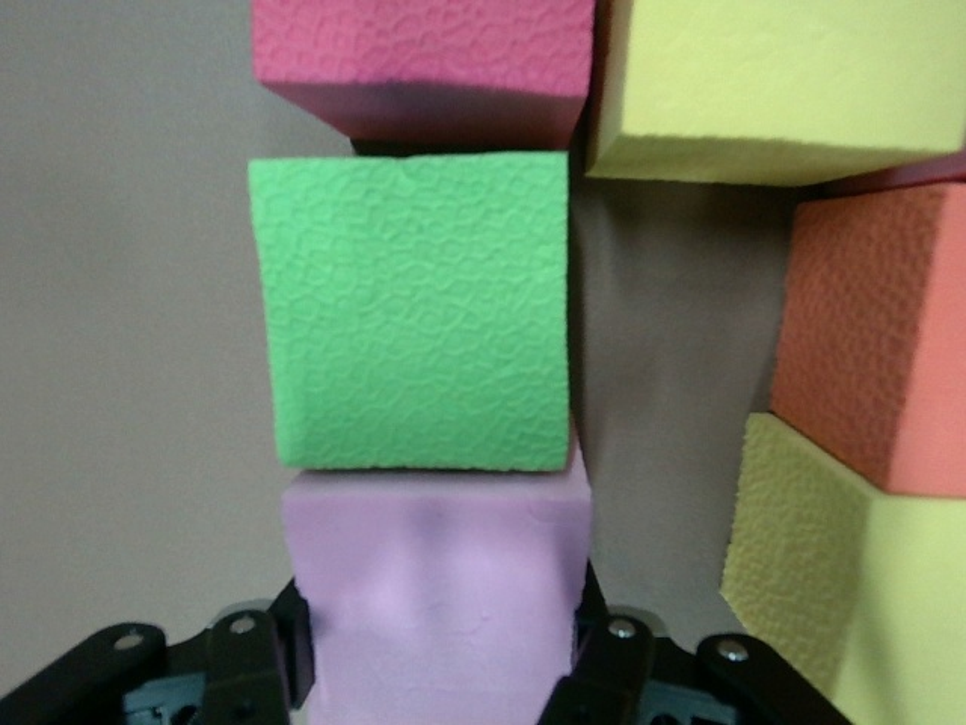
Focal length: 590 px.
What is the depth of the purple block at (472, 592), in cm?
12.1
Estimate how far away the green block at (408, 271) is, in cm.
10.8
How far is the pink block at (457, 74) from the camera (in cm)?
10.4
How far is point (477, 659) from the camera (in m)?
0.12
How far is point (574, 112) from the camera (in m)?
0.11
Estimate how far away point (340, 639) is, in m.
0.12
